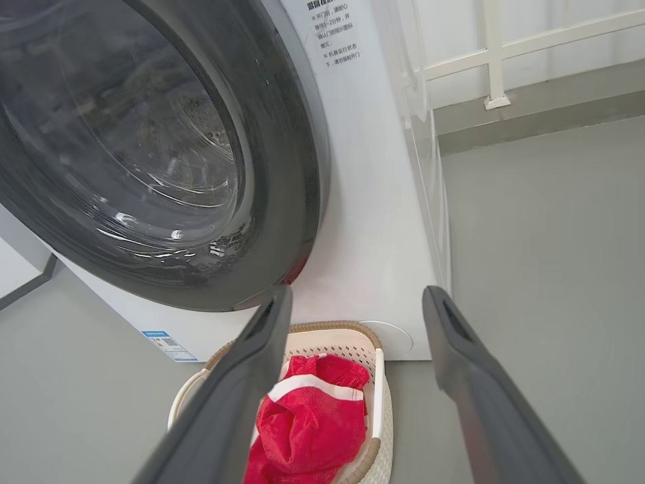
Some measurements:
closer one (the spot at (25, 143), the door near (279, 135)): the door near (279, 135)
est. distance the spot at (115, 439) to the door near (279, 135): 69.2 centimeters
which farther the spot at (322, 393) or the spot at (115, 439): the spot at (115, 439)
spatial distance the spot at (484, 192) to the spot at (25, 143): 84.2 centimeters
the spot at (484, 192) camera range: 78.3 centimeters
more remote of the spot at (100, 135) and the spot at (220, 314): the spot at (220, 314)
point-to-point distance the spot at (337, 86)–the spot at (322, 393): 35.1 centimeters
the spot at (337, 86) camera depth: 26.8 centimeters
